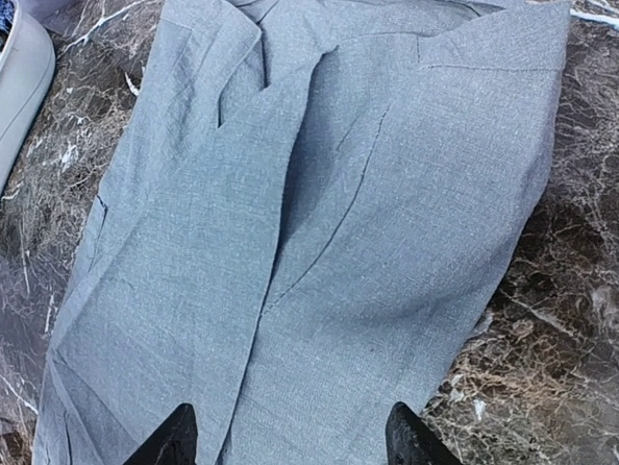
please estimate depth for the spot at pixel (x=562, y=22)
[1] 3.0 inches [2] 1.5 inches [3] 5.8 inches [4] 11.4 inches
[1]
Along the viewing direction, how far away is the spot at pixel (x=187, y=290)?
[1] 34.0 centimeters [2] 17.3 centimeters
[2]
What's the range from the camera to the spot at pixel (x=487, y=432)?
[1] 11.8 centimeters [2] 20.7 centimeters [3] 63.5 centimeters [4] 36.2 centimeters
[1]
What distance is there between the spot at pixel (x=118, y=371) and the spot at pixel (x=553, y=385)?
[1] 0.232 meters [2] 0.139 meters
[1]
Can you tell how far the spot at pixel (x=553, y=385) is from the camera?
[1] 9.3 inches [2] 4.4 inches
[2]
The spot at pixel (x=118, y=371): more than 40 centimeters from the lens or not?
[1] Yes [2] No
[2]
